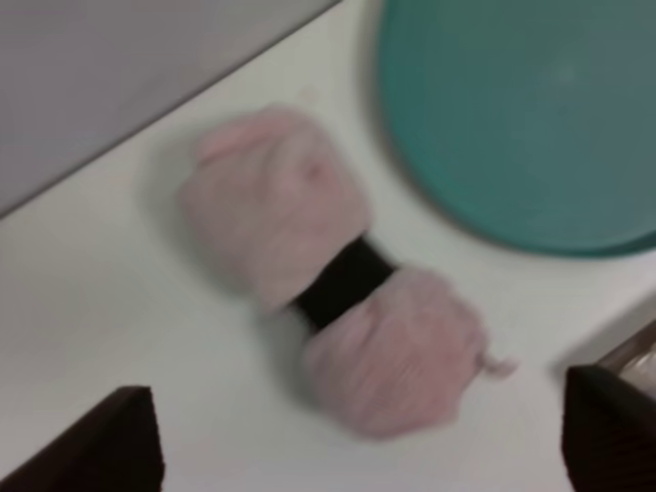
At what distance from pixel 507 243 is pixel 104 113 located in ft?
0.760

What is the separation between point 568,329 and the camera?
358 millimetres

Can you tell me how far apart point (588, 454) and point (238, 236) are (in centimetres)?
20.9

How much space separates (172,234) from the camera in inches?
13.99

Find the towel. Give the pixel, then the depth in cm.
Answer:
(329, 287), 30.8 cm

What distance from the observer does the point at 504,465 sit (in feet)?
1.154

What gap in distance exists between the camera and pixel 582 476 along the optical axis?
0.104 meters

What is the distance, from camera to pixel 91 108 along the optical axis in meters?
0.316

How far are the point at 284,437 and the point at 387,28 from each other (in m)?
0.242

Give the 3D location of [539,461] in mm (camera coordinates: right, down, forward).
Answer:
(119, 123, 352)

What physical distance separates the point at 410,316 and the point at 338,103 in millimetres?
142

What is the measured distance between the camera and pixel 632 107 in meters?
0.365

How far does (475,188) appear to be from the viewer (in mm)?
360

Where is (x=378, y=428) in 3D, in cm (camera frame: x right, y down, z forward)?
(2.5, 8.9, 29.8)

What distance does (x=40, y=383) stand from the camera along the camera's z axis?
13.54 inches
